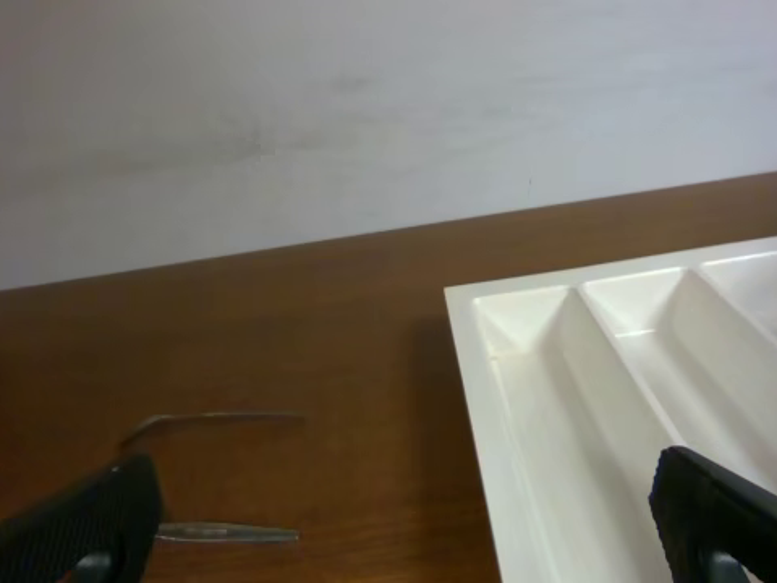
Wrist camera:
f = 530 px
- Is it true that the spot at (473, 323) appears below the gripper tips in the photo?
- No.
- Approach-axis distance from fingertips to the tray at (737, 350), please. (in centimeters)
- The tray at (737, 350) is 19.6 centimeters ahead.
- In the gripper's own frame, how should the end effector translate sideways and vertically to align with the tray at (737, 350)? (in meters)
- Move the gripper 0.197 meters to the right and 0.097 meters down.
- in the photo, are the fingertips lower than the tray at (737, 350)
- Yes.
